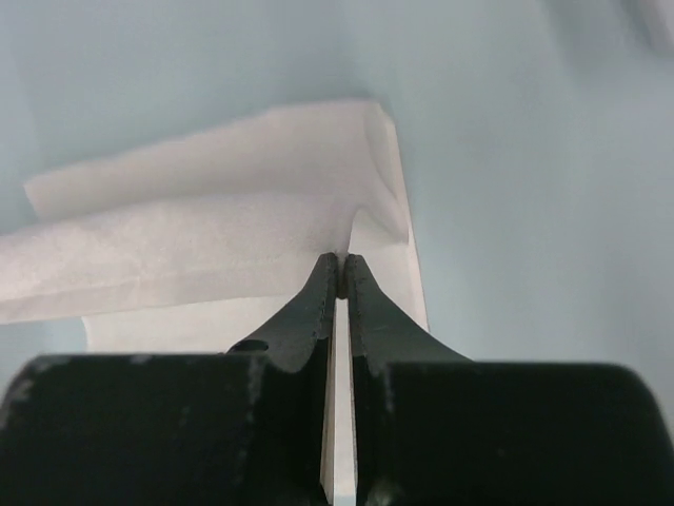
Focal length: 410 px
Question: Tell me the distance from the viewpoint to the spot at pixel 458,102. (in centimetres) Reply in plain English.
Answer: The camera sees the spot at pixel 458,102 at a depth of 33.2 cm.

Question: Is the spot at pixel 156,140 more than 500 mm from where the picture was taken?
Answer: No.

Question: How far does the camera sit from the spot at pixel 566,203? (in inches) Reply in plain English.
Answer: The spot at pixel 566,203 appears at a camera distance of 12.3 in.

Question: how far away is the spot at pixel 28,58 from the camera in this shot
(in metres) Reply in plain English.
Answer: Measured from the camera, the spot at pixel 28,58 is 0.451 m away.

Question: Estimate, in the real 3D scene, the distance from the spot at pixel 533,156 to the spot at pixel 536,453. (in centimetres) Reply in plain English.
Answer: distance from the spot at pixel 533,156 to the spot at pixel 536,453 is roughly 33.1 cm

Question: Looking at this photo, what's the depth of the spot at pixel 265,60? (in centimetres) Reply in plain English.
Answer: From the lens, the spot at pixel 265,60 is about 37.5 cm away.

